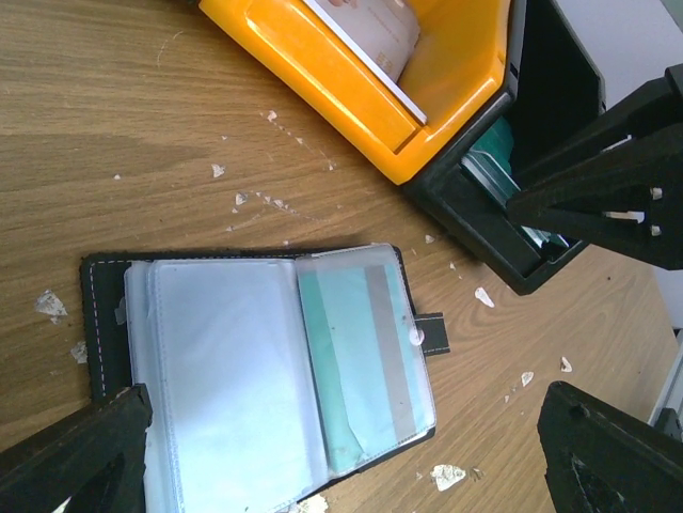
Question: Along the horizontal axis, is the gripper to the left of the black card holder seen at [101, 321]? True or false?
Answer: False

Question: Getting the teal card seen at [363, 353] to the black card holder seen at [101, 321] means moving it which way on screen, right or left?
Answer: Left

